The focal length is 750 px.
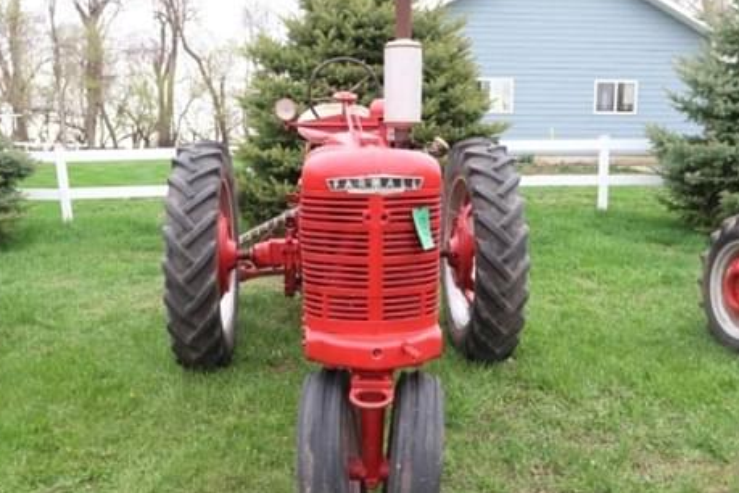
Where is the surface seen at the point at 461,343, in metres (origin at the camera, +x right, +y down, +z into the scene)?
(0.51, 0.54, 4.18)

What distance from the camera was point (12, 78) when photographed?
105 ft

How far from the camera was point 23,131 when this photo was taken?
30864 millimetres

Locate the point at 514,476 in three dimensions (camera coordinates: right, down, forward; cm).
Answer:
(59, 94, 308)

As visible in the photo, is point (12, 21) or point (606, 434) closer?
point (606, 434)

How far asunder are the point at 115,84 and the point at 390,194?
114 ft

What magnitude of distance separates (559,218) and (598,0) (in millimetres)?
9889

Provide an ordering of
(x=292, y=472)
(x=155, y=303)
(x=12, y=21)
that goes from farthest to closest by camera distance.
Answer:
(x=12, y=21) > (x=155, y=303) > (x=292, y=472)

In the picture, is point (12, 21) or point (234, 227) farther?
point (12, 21)

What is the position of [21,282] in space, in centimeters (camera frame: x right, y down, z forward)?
(-282, 29, 609)

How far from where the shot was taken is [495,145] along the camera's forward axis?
403cm

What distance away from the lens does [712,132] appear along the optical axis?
7639mm

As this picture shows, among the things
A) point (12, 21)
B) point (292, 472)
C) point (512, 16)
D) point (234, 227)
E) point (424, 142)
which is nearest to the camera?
point (292, 472)

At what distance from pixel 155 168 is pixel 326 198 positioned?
15.2 meters

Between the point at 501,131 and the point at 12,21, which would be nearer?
the point at 501,131

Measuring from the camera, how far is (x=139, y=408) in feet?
11.9

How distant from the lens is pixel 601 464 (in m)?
3.15

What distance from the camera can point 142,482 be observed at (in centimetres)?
297

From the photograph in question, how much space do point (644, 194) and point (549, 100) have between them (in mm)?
6720

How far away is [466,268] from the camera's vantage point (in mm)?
3889

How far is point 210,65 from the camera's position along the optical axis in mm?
33798

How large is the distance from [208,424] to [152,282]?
2.92m

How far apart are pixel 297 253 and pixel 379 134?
0.69 meters
